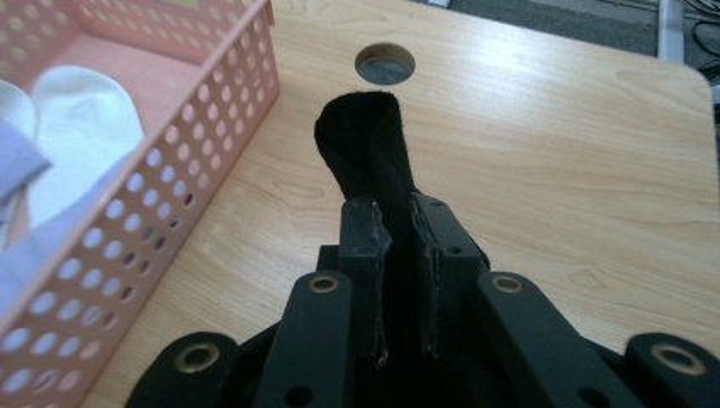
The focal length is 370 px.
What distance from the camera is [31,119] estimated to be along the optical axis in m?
0.266

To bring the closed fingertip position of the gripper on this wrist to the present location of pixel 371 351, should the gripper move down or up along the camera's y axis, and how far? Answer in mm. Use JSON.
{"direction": "down", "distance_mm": 24}

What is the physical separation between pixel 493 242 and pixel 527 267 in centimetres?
2.4

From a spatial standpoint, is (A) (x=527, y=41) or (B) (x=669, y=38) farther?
(B) (x=669, y=38)

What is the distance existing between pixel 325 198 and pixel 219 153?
0.072m

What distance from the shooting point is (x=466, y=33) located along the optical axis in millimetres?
314

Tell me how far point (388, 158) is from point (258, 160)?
6.69 inches

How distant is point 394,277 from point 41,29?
0.360m

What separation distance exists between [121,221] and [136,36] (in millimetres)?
206

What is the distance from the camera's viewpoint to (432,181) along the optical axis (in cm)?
25.0

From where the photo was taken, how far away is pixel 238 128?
0.247 m

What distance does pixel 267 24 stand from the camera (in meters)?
0.228

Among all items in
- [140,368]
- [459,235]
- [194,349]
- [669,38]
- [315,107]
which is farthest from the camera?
[669,38]

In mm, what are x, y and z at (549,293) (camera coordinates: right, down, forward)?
(112, 52, 215)

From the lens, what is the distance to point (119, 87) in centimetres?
27.4

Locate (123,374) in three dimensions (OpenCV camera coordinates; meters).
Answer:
(-0.127, 0.092, 0.198)

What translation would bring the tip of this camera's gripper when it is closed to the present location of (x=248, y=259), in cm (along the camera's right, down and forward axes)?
(-7.6, 2.5, 11.4)

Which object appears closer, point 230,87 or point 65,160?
point 230,87

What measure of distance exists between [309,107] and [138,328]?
18.3 cm

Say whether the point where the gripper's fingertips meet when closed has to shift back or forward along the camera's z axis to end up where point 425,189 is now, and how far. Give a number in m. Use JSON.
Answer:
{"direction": "forward", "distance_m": 0.134}

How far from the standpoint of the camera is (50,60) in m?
0.299

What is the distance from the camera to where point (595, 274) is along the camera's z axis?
0.220 m

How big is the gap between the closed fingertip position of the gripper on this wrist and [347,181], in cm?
2.0

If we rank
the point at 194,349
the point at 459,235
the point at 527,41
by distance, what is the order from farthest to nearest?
1. the point at 527,41
2. the point at 459,235
3. the point at 194,349

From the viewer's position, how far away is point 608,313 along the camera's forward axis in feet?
0.689

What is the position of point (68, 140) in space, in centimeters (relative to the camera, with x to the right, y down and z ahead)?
(-20.7, -4.6, 26.1)

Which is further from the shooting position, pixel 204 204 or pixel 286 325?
pixel 204 204
